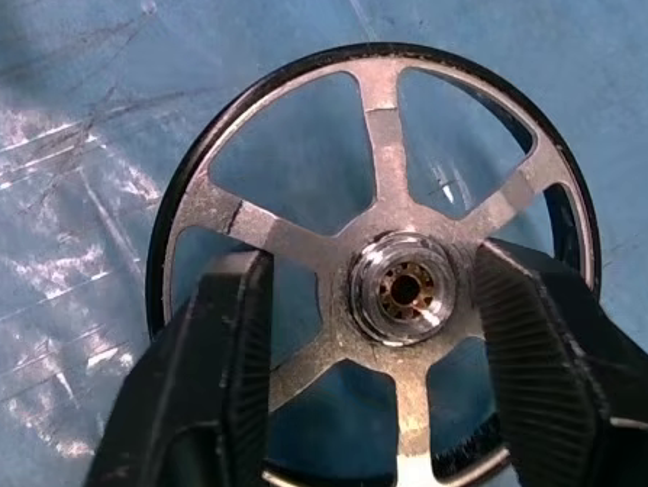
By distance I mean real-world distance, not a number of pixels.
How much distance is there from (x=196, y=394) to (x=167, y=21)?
99mm

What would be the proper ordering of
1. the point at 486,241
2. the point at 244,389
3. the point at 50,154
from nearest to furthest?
the point at 244,389
the point at 486,241
the point at 50,154

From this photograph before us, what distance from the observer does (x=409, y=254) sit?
0.095 meters

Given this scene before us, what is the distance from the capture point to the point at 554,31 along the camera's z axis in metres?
0.159

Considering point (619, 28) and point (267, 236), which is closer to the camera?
point (267, 236)

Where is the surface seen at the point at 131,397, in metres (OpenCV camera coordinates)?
(-0.021, 0.017, 0.064)

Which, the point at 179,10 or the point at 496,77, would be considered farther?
the point at 179,10

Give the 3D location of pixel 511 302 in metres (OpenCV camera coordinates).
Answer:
(0.026, 0.008, 0.082)

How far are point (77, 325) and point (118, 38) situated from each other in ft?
0.211

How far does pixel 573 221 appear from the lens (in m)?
0.103

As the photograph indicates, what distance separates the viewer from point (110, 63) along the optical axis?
0.124 m

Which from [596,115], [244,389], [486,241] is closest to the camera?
[244,389]

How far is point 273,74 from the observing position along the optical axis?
0.301 ft

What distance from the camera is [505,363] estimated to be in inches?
3.30

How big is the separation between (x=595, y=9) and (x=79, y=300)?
16.0 centimetres

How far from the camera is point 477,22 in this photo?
0.500 ft

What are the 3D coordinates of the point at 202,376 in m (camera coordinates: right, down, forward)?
(-0.014, 0.015, 0.065)

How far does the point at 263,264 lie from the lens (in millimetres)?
85

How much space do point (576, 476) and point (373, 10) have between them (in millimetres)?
118

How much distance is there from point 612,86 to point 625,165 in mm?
24

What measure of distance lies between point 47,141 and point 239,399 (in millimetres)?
81

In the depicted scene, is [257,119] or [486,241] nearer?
[486,241]

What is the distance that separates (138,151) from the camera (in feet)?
0.399
